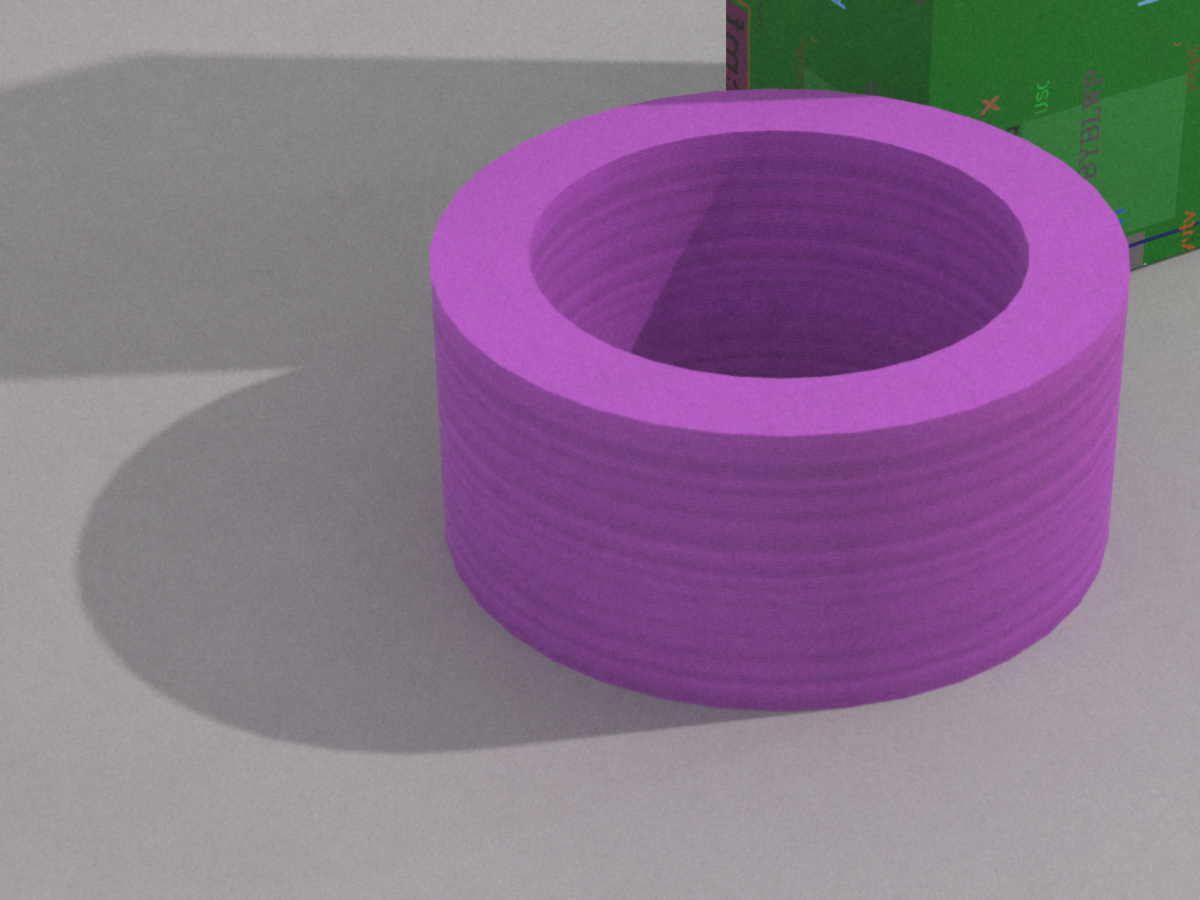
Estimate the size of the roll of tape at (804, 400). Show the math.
Real size ~ 10.2 cm
Edge pixels: (438, 400), (1119, 400)
Size in the image = 1119 - 438 = 681 px
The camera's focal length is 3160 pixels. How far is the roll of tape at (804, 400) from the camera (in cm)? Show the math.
Depth = focal length * real size / size in the image = 3160 * 10.2 / 681 = 47.3 cm
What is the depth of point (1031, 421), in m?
0.449
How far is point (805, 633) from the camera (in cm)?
45.4
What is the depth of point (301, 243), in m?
0.581
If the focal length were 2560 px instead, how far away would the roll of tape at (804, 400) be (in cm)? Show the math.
Depth = focal length * real size / size in the image = 2560 * 10.2 / 681 = 38.3 cm
